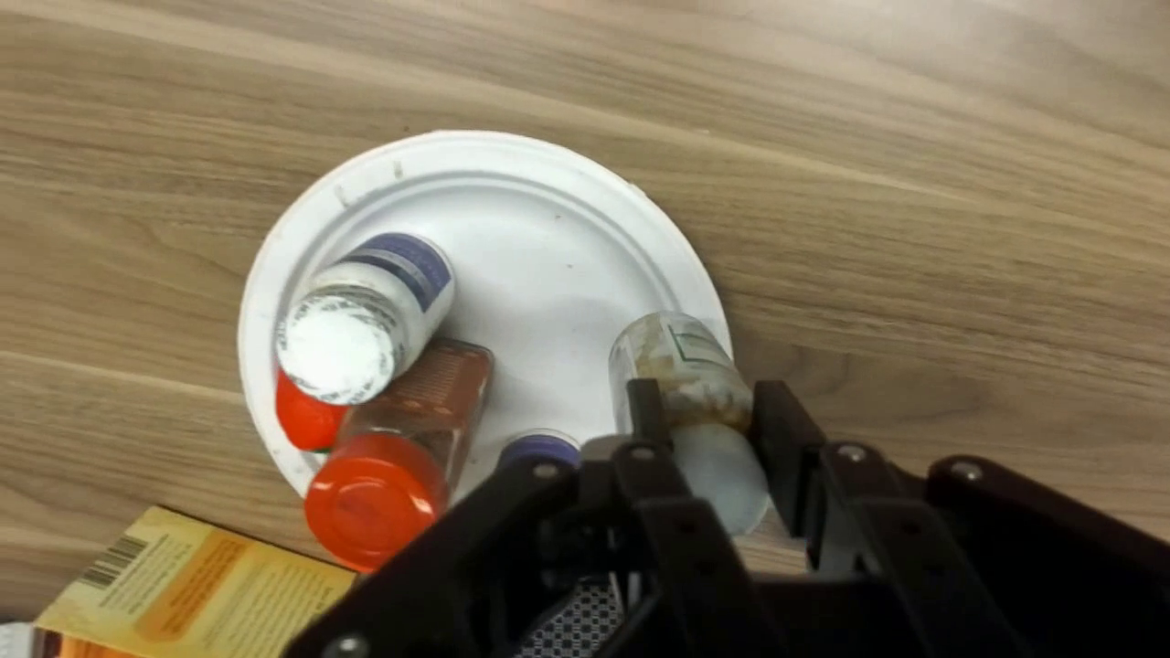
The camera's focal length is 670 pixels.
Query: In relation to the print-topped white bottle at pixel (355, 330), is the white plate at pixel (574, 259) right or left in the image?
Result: right
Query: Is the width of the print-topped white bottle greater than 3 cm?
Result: Yes.
